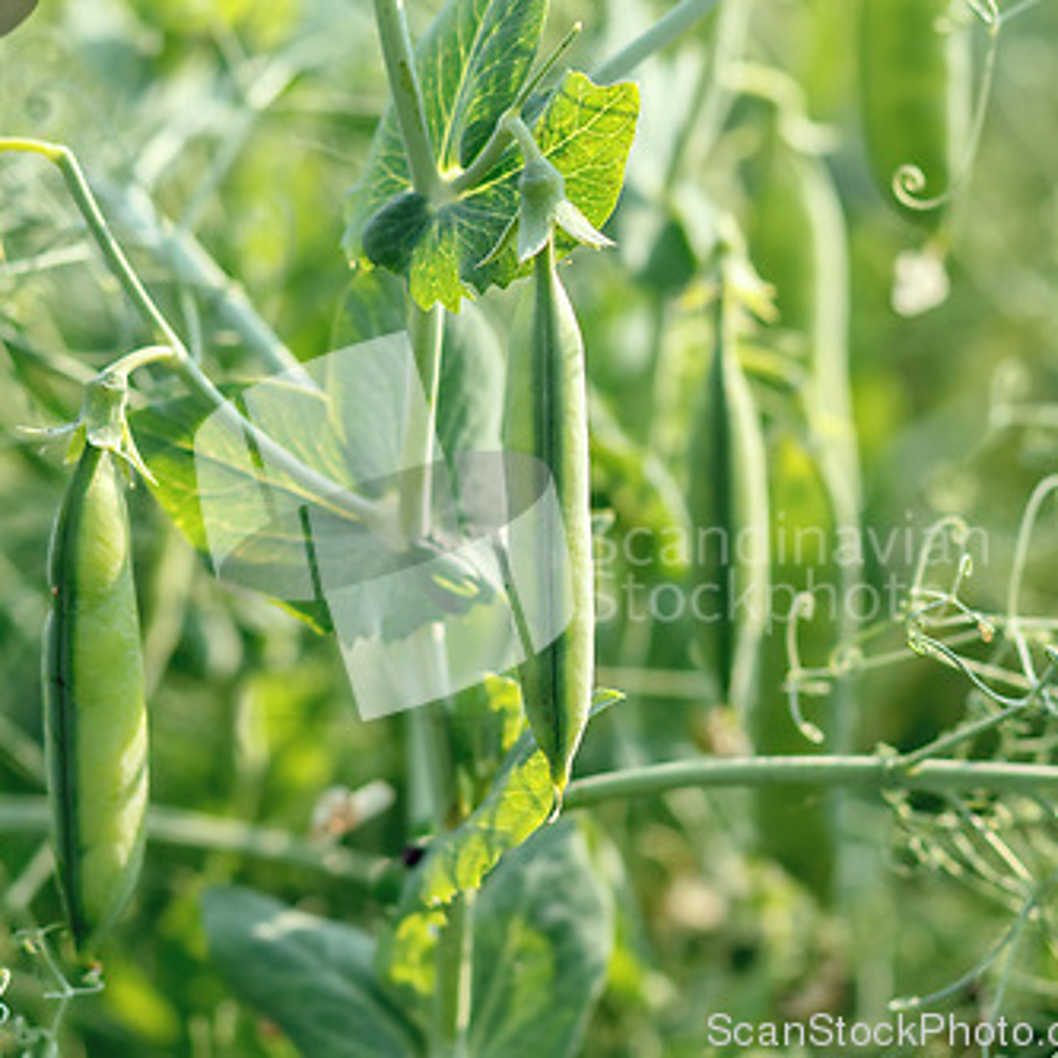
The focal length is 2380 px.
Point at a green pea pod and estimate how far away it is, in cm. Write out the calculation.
Location: (557, 560)
Opposite edges: (551, 243), (563, 783)
Size in the image = √((563 - 551)² + (783 - 243)²) = 540 px
Real size ≈ 7.2 cm
Depth = focal length · real size / size in the image = 2380 · 7.2 / 540 = 31.7 cm
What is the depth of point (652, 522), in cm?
43.7
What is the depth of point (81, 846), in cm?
33.8
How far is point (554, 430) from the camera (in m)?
0.32
